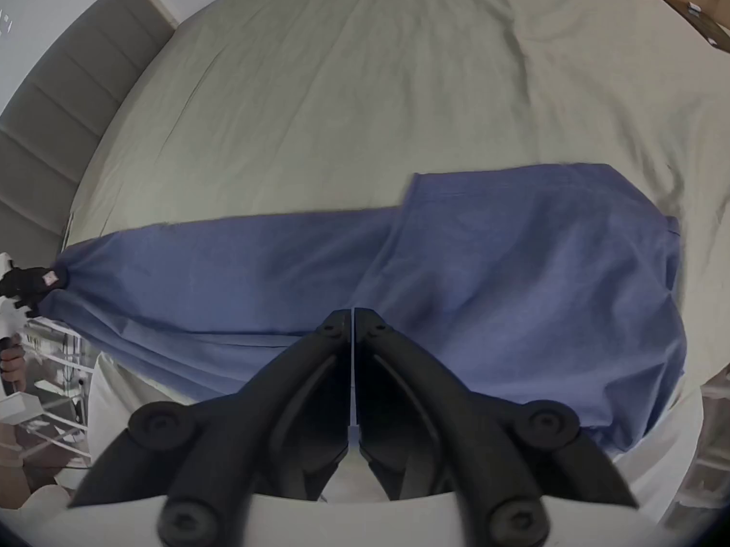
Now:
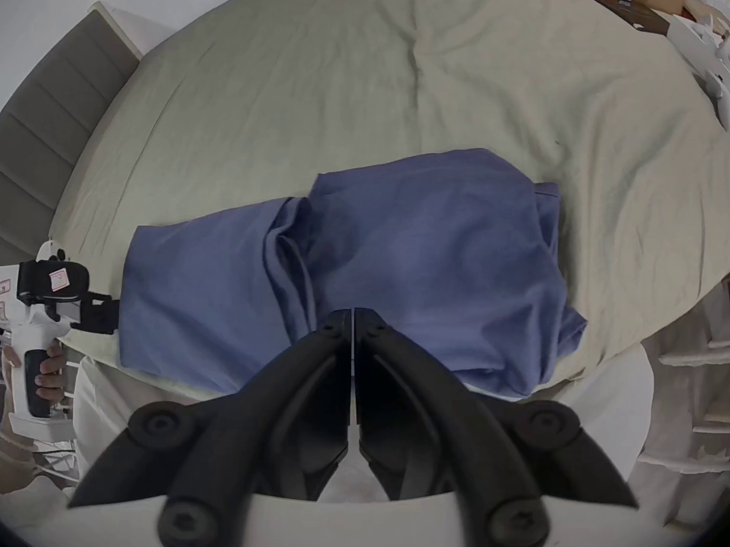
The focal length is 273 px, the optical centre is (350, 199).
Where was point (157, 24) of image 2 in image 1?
out of view
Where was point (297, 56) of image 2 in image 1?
[367, 24]
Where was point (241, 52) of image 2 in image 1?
[296, 17]
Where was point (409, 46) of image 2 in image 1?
[506, 26]
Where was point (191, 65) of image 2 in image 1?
[235, 31]
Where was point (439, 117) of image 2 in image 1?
[553, 117]
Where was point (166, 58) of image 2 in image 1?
[206, 25]
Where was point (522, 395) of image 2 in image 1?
[618, 450]
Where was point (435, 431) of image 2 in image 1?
on the gripper
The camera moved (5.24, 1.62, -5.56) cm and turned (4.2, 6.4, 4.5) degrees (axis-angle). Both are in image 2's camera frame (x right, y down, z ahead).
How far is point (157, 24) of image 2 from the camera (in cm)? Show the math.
In image 1: out of view, so can't triangulate
Depth ≈ 84.4 cm
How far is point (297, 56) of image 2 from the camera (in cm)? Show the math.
In image 1: (367, 24)
Lens distortion: too large to triangulate
Depth ≈ 38.8 cm
